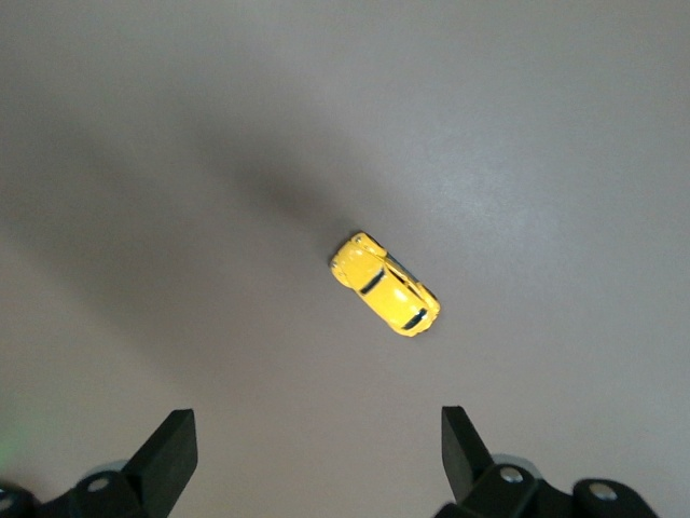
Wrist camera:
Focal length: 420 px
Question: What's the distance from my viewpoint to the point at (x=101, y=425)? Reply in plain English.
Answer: The depth of the point at (x=101, y=425) is 45.0 centimetres.

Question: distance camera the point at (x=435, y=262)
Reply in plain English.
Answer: The depth of the point at (x=435, y=262) is 38.0 centimetres.

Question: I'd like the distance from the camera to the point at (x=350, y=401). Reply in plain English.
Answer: The point at (x=350, y=401) appears at a camera distance of 41.6 centimetres.

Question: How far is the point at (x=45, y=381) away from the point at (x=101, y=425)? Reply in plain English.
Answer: The segment joining the point at (x=45, y=381) and the point at (x=101, y=425) has a length of 7.6 centimetres.

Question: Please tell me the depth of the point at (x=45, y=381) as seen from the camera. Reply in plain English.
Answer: The range from the camera to the point at (x=45, y=381) is 44.4 centimetres.

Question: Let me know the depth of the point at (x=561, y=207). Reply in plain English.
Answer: The camera is separated from the point at (x=561, y=207) by 35.8 centimetres.

